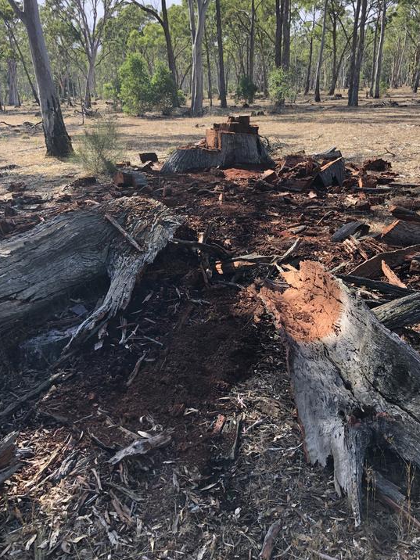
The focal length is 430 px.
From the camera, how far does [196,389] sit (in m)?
2.75

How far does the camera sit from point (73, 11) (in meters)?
33.0

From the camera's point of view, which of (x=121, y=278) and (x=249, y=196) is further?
(x=249, y=196)

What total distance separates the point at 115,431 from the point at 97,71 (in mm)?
86849

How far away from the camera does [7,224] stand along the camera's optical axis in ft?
16.4

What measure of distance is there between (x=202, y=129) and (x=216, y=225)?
13.7 metres

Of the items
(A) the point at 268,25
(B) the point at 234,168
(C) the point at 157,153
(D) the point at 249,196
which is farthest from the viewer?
(A) the point at 268,25

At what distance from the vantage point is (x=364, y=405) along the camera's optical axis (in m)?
2.20

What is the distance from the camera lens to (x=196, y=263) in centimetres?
394

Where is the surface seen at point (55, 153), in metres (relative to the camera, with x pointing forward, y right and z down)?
(11.61, -4.18, -3.43)

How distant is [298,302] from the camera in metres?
3.16

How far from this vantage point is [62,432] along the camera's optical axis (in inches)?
101

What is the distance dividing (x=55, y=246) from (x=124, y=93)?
26.4 m

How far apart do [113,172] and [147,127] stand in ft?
40.5

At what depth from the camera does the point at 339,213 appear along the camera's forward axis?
5381 millimetres

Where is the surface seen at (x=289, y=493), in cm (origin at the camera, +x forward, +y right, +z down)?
(210, 39, 103)

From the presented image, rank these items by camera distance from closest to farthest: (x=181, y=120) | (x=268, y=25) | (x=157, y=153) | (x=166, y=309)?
(x=166, y=309) → (x=157, y=153) → (x=181, y=120) → (x=268, y=25)

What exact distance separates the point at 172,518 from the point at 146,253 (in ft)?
6.99

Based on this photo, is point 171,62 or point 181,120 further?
point 171,62

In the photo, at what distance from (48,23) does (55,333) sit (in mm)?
47008

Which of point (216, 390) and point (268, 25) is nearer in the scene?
point (216, 390)

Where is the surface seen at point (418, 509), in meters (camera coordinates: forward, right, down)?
(1.93, 0.94, 1.03)

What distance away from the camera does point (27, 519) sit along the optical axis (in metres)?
2.09
